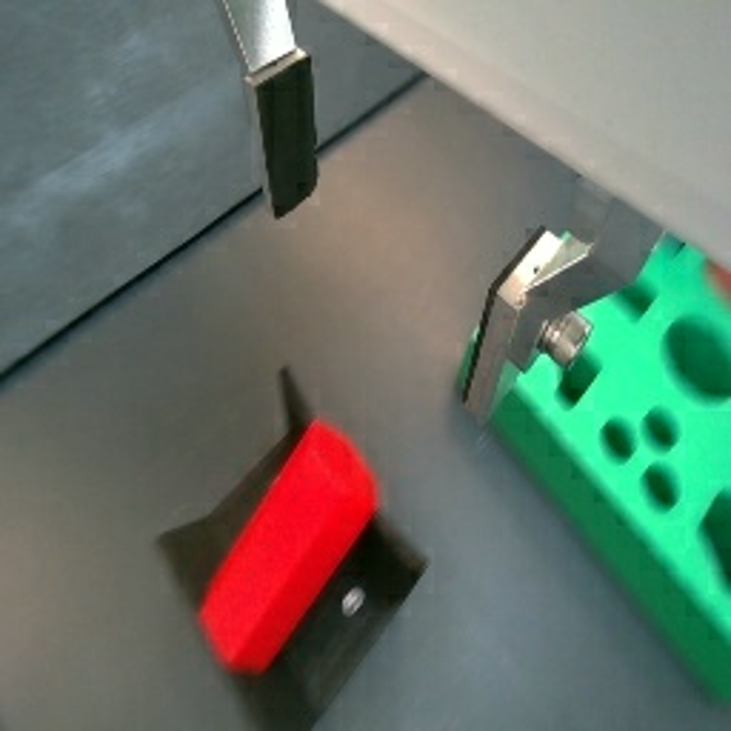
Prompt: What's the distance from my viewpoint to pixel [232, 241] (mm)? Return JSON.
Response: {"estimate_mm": 401}

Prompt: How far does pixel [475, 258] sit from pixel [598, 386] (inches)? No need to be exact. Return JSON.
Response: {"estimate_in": 6}

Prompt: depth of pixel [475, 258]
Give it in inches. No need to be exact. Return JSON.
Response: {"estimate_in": 16}

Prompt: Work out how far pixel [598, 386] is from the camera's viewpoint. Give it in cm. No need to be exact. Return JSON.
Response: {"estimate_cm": 31}

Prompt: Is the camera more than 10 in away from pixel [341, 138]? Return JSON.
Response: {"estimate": true}

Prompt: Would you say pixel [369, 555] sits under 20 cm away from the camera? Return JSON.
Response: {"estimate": false}

